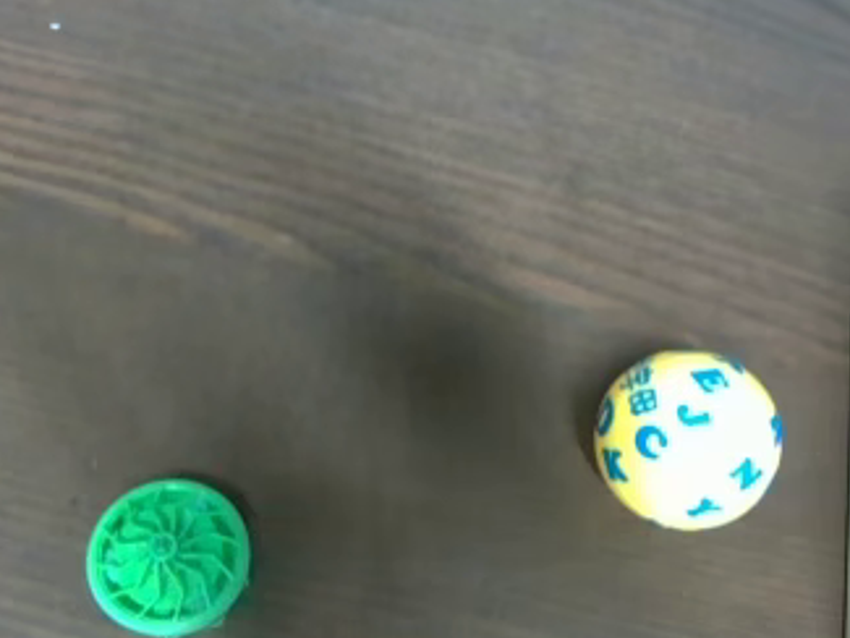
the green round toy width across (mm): 52
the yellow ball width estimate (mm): 63
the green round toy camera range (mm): 279
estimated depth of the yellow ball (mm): 283
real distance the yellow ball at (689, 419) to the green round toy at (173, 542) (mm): 175
